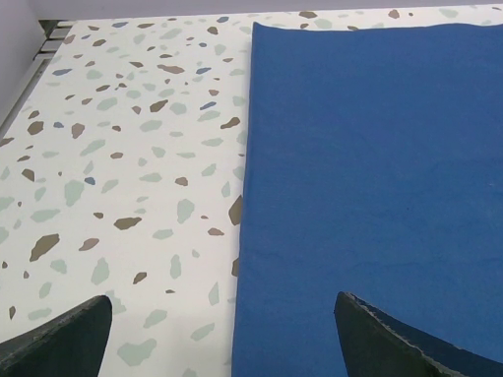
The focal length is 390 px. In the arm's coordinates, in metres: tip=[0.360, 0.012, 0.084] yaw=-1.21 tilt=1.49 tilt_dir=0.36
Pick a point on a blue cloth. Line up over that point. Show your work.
Blue cloth: pixel (400, 191)
Spot straight below the gripper: (240, 365)
Error right in the image ≈ 0.112 m
Error up in the image ≈ 0.116 m
Image right, in the arm's axes = (cos(yaw), sin(yaw)) = (cos(-1.21), sin(-1.21)) = (0.353, -0.936)
Image up, in the arm's axes = (-sin(yaw), cos(yaw)) = (0.936, 0.353)
Move = error right * image right + error up * image up = 0.112 * (0.353, -0.936) + 0.116 * (0.936, 0.353) = (0.148, -0.064) m
Target = tip + move = (0.360, 0.012) + (0.148, -0.064) = (0.508, -0.052) m
Distance to move = sqrt(0.148^2 + (-0.064)^2) = 0.161 m
Lined up to begin with (within 0.02 m)? 0.161 >= 0.02, so no
